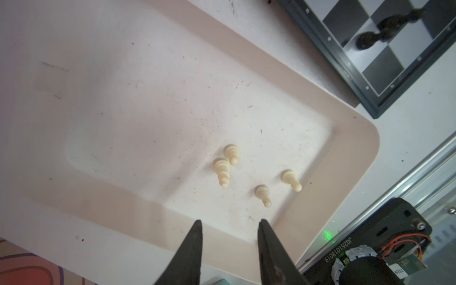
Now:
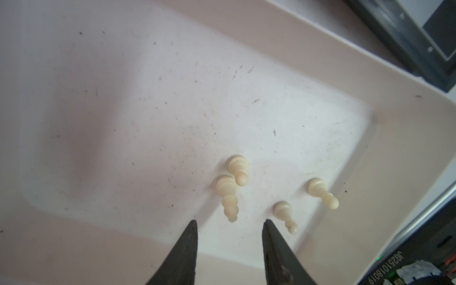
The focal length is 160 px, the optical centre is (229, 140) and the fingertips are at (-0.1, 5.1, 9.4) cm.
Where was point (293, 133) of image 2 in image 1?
[275, 134]
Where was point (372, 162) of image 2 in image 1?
[330, 162]
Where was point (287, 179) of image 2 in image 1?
[267, 168]
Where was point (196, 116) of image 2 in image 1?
[206, 112]
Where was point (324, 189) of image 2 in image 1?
[293, 178]
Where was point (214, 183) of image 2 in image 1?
[212, 164]
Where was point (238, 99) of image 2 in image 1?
[238, 104]
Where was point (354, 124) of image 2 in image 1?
[319, 133]
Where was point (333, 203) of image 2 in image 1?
[297, 187]
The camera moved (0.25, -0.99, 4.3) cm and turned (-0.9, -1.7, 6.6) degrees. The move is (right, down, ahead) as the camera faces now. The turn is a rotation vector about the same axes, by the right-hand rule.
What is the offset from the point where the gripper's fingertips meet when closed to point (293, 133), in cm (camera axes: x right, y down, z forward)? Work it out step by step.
Same point in image 1: (275, 134)
Lens distortion: small
Corrected for the turn = (275, 134) rotated by (0.9, 1.7, -6.6) degrees = (279, 126)
Shift in x = 279 - 293 = -14 px
Pixels from centre = 279 - 229 = 50 px
Depth = (focal length · move right - pixels from centre · move ahead) / shift = (160 · 0.25 - 50 · 4.3) / (-14) = (40 - 215) / (-14) = -175 / (-14) = 12.5 cm
Right of the camera = (x - centre x) · depth / focal length = (293 - 229) · 12.5 / 160 = 5.0 cm
Down from the camera = (y - centre y) · depth / focal length = (133 - 140) · 12.5 / 160 = -0.5 cm
From the fingertips = (right, down, depth) - fingertips = (5.0, -0.5, 12.5) - (-0.1, 5.1, 9.4) = (5.1, -5.6, 3.1) cm
If I closed now, would that point be between the fingertips? no
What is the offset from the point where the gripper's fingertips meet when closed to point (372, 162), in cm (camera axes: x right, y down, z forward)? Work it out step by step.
Same point in image 1: (330, 162)
Lens distortion: small
Corrected for the turn = (330, 162) rotated by (0.9, 1.7, -6.6) degrees = (338, 148)
Shift in x = 338 - 372 = -34 px
Pixels from centre = 338 - 229 = 109 px
Depth = (focal length · move right - pixels from centre · move ahead) / shift = (160 · 0.25 - 109 · 4.3) / (-34) = (40 - 468.7) / (-34) = -428.7 / (-34) = 12.6 cm
Right of the camera = (x - centre x) · depth / focal length = (372 - 229) · 12.6 / 160 = 11.3 cm
Down from the camera = (y - centre y) · depth / focal length = (162 - 140) · 12.6 / 160 = 1.7 cm
From the fingertips = (right, down, depth) - fingertips = (11.3, 1.7, 12.6) - (-0.1, 5.1, 9.4) = (11.4, -3.4, 3.2) cm
If I closed now, would that point be between the fingertips? no
